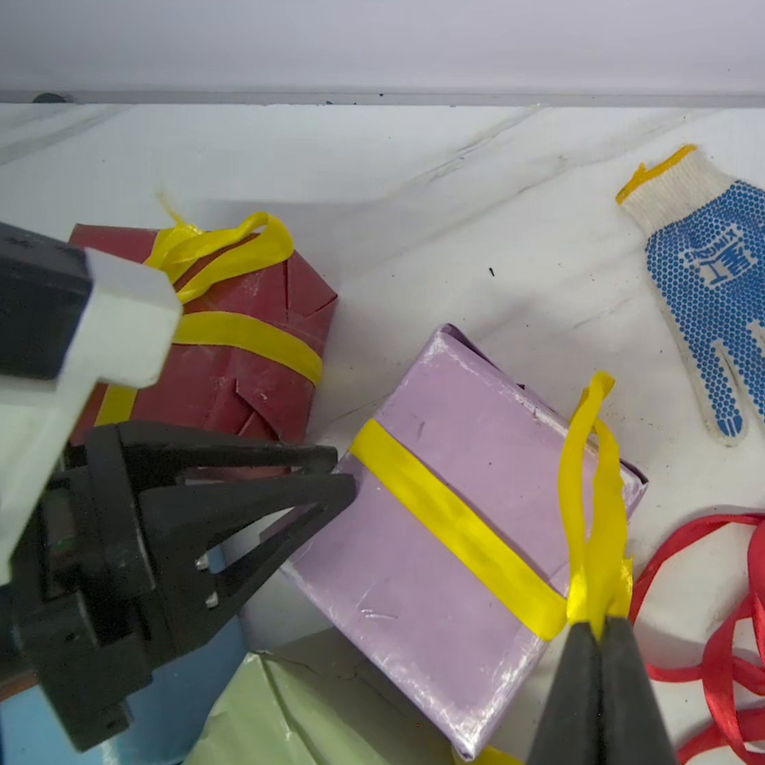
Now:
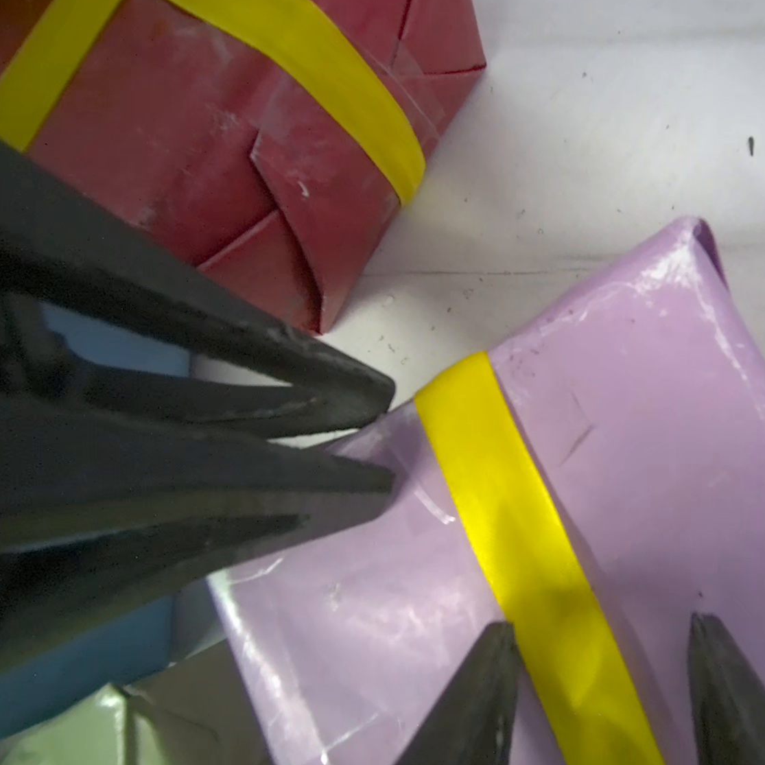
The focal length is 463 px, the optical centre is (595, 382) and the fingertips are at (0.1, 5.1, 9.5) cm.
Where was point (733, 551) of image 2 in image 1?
[495, 439]
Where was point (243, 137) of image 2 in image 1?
[230, 384]
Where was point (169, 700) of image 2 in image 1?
[280, 654]
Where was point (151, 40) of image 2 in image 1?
[175, 362]
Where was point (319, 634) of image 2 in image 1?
[340, 563]
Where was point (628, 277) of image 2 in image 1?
[420, 359]
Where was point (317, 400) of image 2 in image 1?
[306, 471]
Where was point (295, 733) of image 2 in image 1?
[342, 607]
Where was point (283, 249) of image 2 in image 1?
[262, 430]
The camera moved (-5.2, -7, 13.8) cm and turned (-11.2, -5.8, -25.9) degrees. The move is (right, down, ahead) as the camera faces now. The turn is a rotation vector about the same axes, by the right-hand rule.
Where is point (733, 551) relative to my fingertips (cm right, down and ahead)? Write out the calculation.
In image 1: (495, 439)
Lens distortion: small
Without the rotation = (495, 439) rotated by (11.2, 5.8, 25.9) degrees = (547, 313)
Disparity in y = 313 - 551 = -238 px
Pixels from centre = 313 - 382 = -69 px
Depth = (focal length * move down - pixels from centre * move ahead) / disparity = (463 * (-7) - (-69) * 13.8) / (-238) = (-3241 - (-952.2)) / (-238) = -2288.8 / (-238) = 9.6 cm
Right of the camera ≈ 2.9 cm
Down from the camera ≈ 3.3 cm
Offset = (right, down, depth) - fingertips = (2.9, 3.3, 9.6) - (0.1, 5.1, 9.5) = (2.8, -1.8, 0.1) cm
Between the fingers? maybe
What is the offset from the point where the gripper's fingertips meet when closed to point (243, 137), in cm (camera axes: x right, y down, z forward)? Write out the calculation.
In image 1: (230, 384)
Lens distortion: small
Without the rotation = (230, 384) rotated by (11.2, 5.8, 25.9) degrees = (337, 150)
Disparity in x = 337 - 243 = 94 px
Pixels from centre = 337 - 595 = -258 px
Depth = (focal length * move right - pixels from centre * move ahead) / disparity = (463 * (-5.2) - (-258) * 13.8) / 94 = (-2407.6 - (-3560.4)) / 94 = 1152.8 / 94 = 12.3 cm
Right of the camera ≈ -9.4 cm
Down from the camera ≈ -6.0 cm
Offset = (right, down, depth) - fingertips = (-9.4, -6.0, 12.3) - (0.1, 5.1, 9.5) = (-9.5, -11.1, 2.8) cm
Between the fingers? no
